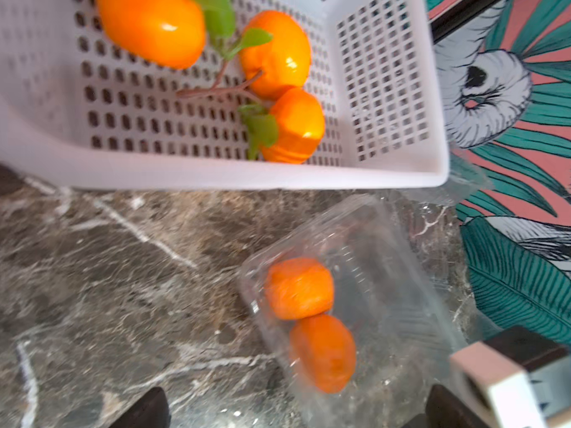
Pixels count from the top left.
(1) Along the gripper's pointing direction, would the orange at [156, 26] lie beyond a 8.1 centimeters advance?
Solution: Yes.
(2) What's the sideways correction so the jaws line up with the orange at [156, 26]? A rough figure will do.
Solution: Should be 8 centimeters to the left.
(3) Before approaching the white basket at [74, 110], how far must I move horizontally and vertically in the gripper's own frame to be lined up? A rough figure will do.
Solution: Go 14 centimeters to the left and 8 centimeters up.
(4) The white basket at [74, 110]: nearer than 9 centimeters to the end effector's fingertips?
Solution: No.
